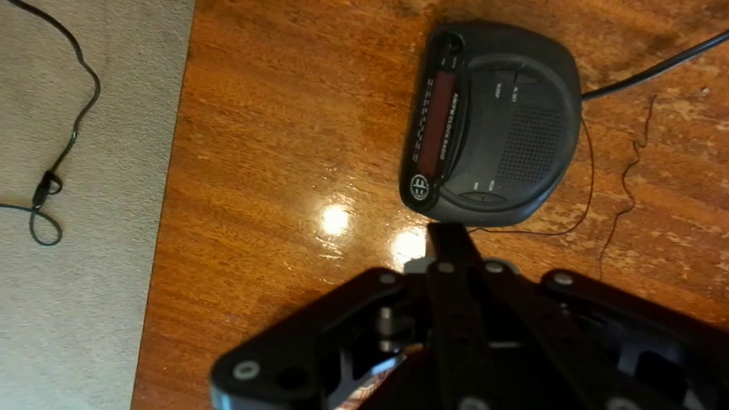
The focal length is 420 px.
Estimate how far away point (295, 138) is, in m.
0.326
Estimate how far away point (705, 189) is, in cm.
32.2
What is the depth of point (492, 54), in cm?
25.6
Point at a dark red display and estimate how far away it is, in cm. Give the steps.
Location: (436, 117)
Endpoints: (424, 175), (446, 72)
Size in the image = √((446 − 424)² + (175 − 72)²) = 105 px
Physical size ≈ 7.1 cm
Distance from the camera = focal length × physical size ÷ size in the image = 420 × 7.1 ÷ 105 = 28.4 cm
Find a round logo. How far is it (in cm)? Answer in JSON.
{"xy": [418, 183], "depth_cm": 30.5}
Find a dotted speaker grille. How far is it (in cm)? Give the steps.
Location: (535, 132)
Endpoints: (520, 182), (542, 108)
Size in the image = √((542 − 520)² + (182 − 108)²) = 77 px
Physical size ≈ 5.0 cm
Distance from the camera = focal length × physical size ÷ size in the image = 420 × 5.0 ÷ 77 = 27.3 cm
